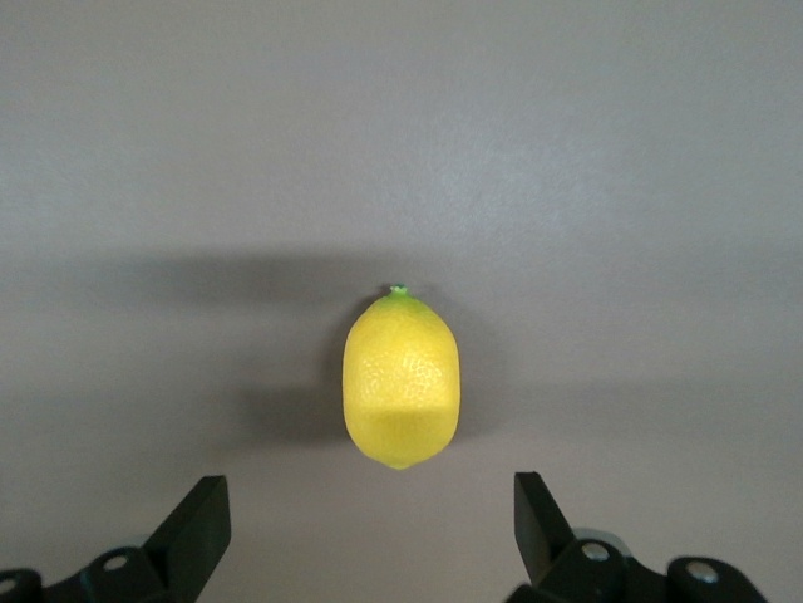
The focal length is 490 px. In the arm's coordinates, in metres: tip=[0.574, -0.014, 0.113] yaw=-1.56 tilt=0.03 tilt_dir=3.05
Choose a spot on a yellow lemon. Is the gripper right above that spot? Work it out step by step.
Yellow lemon: pixel (399, 357)
Spot straight below the gripper: (379, 416)
Offset right in the picture ≈ 0.009 m
Offset up in the picture ≈ 0.027 m
Picture right, in the arm's axes = (cos(yaw), sin(yaw)) = (cos(-1.56), sin(-1.56)) = (0.011, -1.000)
Picture up, in the arm's axes = (-sin(yaw), cos(yaw)) = (1.000, 0.011)
Move = offset right × picture right + offset up × picture up = 0.009 × (0.011, -1.000) + 0.027 × (1.000, 0.011) = (0.027, -0.009) m
New position = tip + move = (0.574, -0.014) + (0.027, -0.009) = (0.601, -0.023) m
Distance to move = √(0.027² + (-0.009)²) = 0.028 m
Lined up (within 0.02 m)? 0.028 ≥ 0.02, so no
